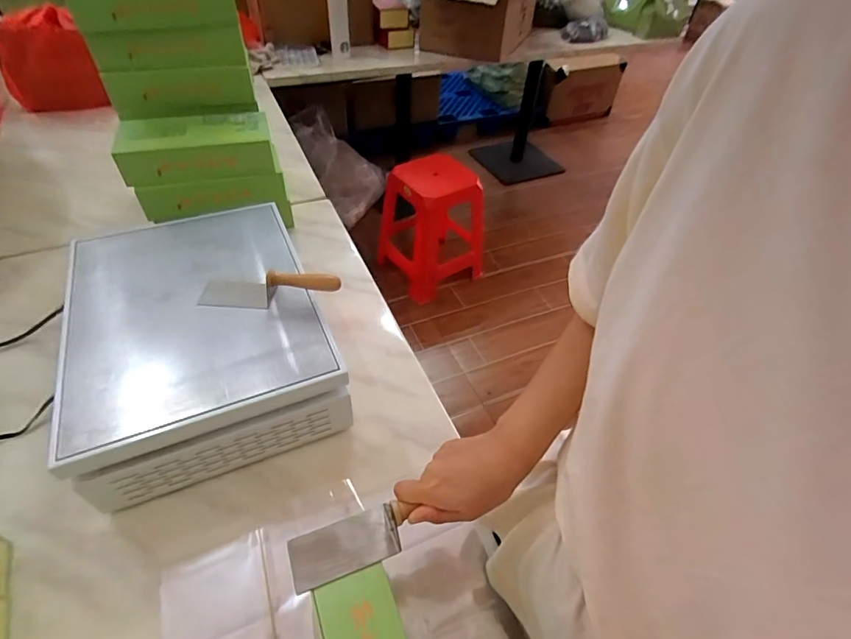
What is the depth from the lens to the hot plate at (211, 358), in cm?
66.9
